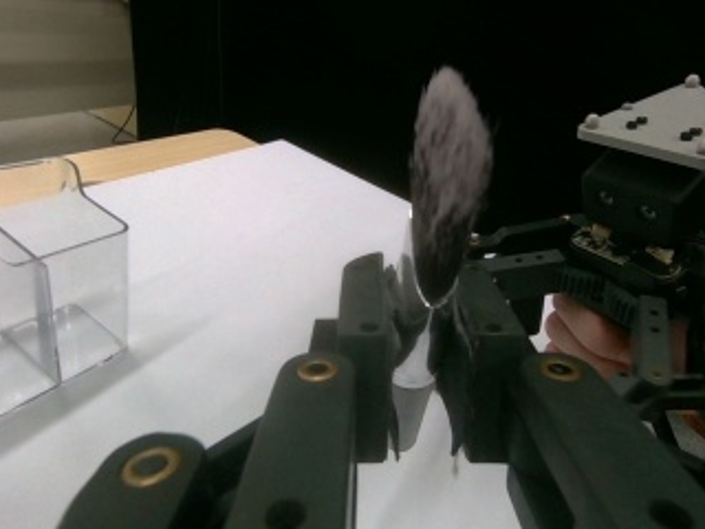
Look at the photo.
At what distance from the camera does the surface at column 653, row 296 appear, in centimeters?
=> ~19.5 centimeters
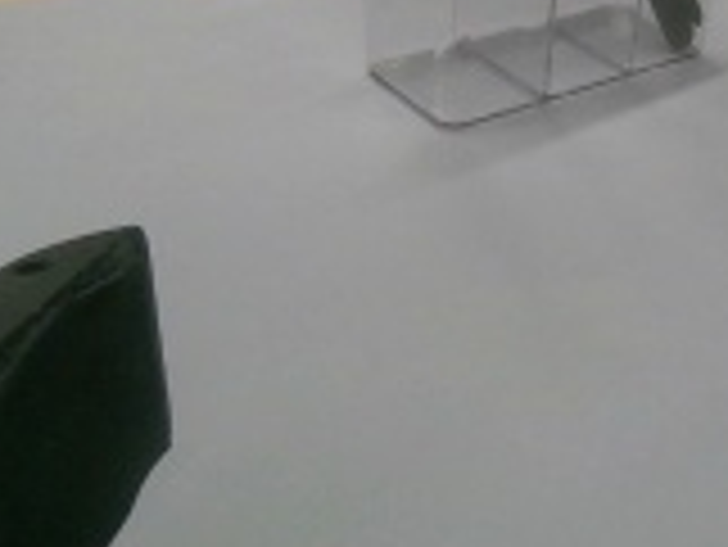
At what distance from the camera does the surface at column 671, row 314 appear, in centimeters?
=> ~25.5 centimeters
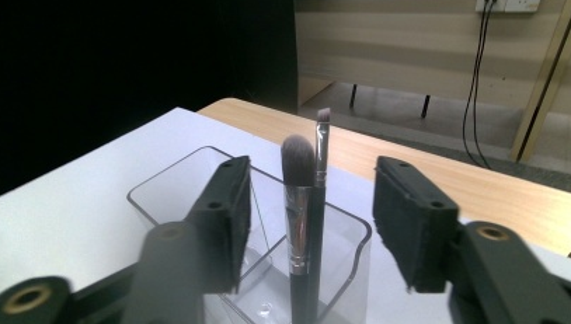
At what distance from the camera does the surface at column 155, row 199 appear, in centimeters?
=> ~18.6 centimeters
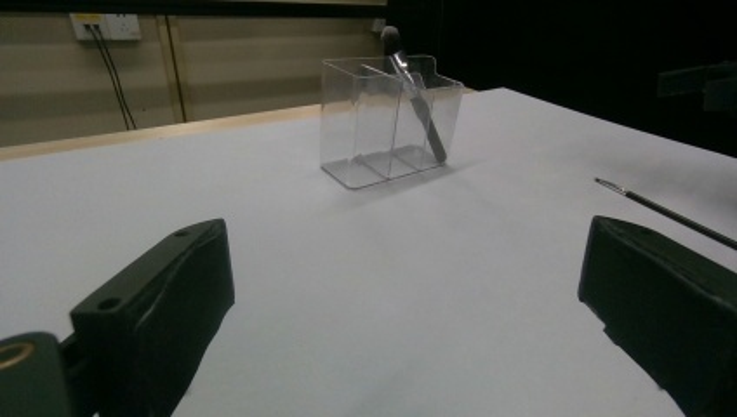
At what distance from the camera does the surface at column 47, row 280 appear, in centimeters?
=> ~22.0 centimeters
